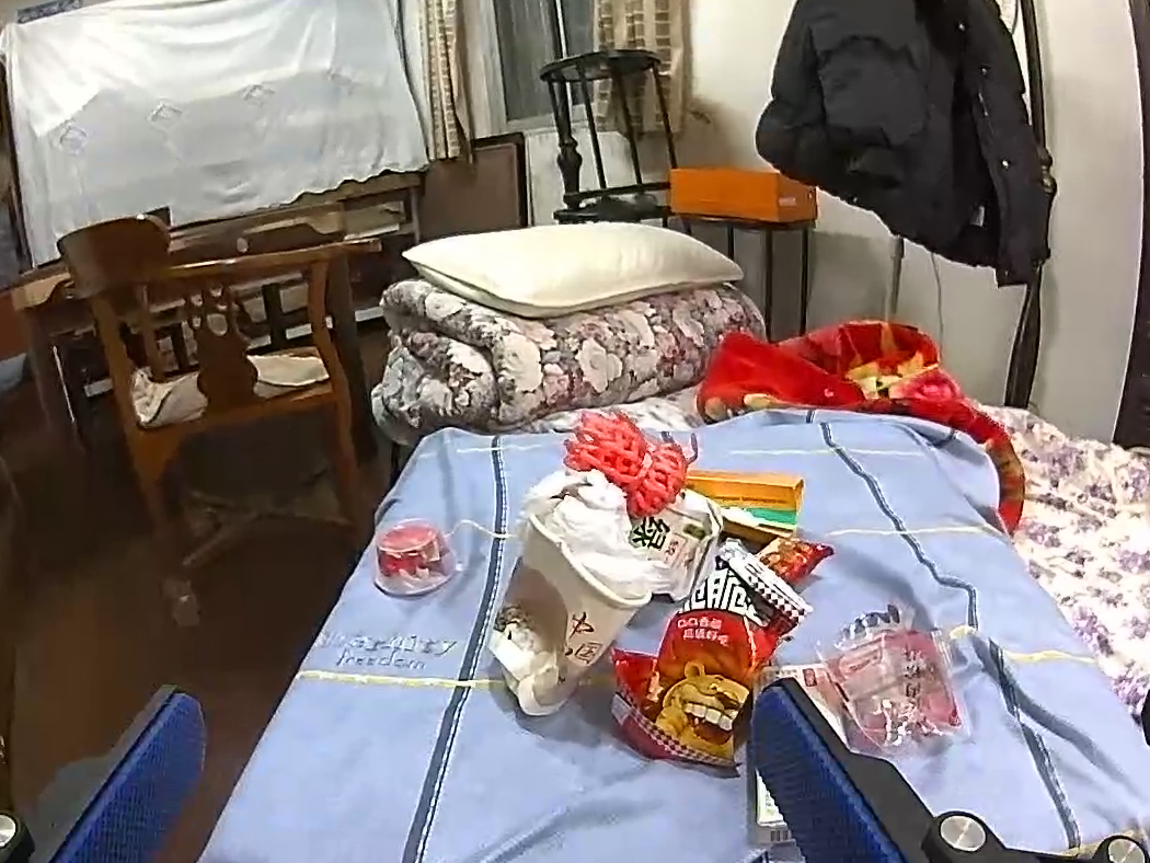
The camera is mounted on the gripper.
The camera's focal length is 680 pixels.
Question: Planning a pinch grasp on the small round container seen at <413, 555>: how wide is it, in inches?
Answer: 2.1 in

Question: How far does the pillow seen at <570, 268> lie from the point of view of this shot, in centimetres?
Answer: 124.4 cm

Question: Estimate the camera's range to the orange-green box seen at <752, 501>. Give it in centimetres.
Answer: 45.9 cm

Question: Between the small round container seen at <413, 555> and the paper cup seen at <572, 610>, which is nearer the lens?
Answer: the paper cup

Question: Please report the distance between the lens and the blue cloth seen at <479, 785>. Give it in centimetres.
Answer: 29.0 cm

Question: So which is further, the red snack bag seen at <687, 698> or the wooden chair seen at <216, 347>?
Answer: the wooden chair

